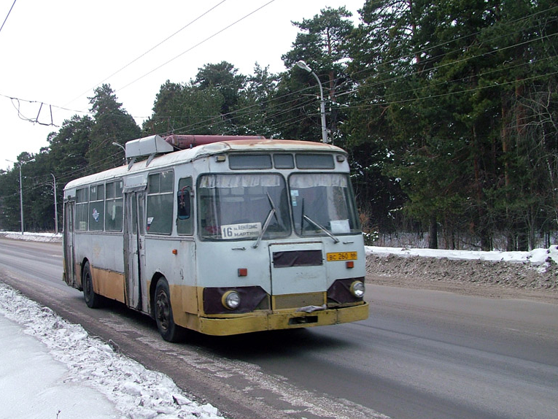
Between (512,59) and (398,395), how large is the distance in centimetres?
2319

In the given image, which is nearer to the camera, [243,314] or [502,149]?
[243,314]

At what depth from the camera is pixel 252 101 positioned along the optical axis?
181 ft

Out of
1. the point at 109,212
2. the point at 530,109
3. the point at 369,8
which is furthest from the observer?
the point at 369,8

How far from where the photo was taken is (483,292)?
13.7 metres

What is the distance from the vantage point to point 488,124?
28875 millimetres

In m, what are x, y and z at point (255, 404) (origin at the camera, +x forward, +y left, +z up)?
(5.82, 0.23, -1.95)

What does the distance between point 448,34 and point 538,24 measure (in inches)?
219

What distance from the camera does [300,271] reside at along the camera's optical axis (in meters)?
7.74

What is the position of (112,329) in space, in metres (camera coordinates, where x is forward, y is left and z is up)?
(10.33, 2.97, -2.14)

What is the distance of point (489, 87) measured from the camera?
85.6 feet

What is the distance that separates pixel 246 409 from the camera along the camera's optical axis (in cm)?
565

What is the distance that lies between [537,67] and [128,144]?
18.2 metres

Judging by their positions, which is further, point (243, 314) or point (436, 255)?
point (436, 255)

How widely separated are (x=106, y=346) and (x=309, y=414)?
3808mm

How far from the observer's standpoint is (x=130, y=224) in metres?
10.4

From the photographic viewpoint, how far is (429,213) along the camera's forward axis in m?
30.3

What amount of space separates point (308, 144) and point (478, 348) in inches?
144

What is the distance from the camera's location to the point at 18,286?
1824 centimetres

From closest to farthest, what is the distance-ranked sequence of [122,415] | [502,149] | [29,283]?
[122,415], [29,283], [502,149]

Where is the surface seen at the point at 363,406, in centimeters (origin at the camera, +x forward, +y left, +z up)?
(570, -83, -193)

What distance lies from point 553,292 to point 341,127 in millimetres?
29211

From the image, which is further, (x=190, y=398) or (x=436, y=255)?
(x=436, y=255)
